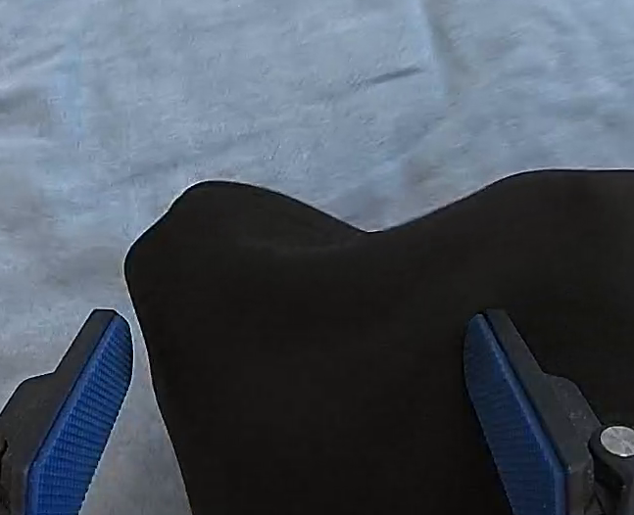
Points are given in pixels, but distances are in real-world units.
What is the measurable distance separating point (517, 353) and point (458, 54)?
3.42 inches

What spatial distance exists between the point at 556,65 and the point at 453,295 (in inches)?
3.05

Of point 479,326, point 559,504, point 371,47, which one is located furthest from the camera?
point 371,47

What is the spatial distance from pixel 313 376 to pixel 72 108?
9.0 centimetres

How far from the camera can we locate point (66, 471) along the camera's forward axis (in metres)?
0.082

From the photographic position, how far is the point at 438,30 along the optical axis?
0.154 metres

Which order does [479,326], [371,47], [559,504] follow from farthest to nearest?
[371,47] > [479,326] > [559,504]

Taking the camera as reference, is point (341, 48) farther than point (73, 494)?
Yes

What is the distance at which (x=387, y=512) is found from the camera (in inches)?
4.44

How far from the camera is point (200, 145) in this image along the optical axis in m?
0.144

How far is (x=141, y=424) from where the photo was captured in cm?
13.5

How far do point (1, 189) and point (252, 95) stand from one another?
0.227ft

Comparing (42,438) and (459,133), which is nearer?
(42,438)

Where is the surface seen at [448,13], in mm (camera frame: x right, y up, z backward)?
(37, 67, -155)

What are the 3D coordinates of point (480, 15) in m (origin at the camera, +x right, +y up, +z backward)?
(0.047, 0.067, -0.155)

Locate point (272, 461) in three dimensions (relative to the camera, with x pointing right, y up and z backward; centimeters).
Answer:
(-0.8, -4.2, -11.7)

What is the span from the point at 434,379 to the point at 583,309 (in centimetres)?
3.6

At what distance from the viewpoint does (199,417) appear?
122 millimetres

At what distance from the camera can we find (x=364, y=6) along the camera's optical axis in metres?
0.153

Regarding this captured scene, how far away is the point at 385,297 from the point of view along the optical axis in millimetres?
126

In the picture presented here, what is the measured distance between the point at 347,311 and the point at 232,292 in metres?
0.024

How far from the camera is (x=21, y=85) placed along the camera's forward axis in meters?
0.141
